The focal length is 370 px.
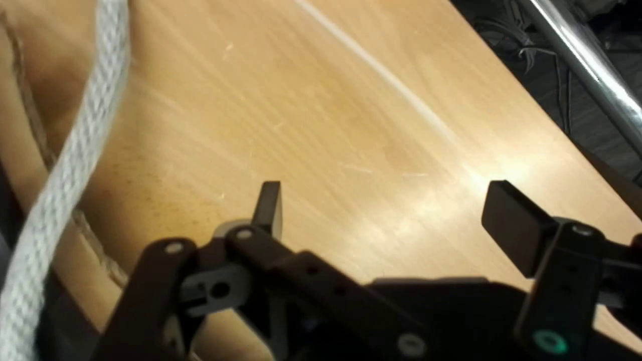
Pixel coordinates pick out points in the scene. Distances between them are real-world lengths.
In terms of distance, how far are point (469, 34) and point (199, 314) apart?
224mm

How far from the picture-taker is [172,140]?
0.822 feet

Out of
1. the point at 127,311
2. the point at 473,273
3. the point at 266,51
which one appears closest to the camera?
the point at 127,311

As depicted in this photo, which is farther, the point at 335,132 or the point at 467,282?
the point at 335,132

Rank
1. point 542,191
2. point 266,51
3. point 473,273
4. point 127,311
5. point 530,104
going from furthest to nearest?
point 473,273 > point 542,191 > point 530,104 > point 266,51 > point 127,311

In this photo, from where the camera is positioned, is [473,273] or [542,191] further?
[473,273]

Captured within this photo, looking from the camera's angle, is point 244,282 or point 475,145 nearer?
point 244,282

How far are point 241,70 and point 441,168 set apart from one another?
15.6 cm

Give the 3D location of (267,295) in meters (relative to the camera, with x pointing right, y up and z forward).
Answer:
(-0.015, -0.030, 0.099)

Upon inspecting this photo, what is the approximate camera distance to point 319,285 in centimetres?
8.4

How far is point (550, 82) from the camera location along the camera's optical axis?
109.3 centimetres

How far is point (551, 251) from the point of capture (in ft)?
0.324

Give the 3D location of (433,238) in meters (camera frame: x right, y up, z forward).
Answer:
(0.088, -0.044, 0.294)

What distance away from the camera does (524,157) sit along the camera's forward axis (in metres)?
0.269

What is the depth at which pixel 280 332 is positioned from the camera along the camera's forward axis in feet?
0.327

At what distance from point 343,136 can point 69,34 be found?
7.07 inches

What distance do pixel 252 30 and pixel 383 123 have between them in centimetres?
10.4

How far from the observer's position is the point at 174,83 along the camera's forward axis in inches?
9.31

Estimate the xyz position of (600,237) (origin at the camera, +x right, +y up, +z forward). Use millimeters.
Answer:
(87, -17, 115)

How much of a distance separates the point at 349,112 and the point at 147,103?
133 millimetres

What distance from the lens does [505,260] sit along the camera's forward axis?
0.306m

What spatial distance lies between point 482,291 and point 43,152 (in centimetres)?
24.8

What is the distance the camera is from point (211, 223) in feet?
0.906
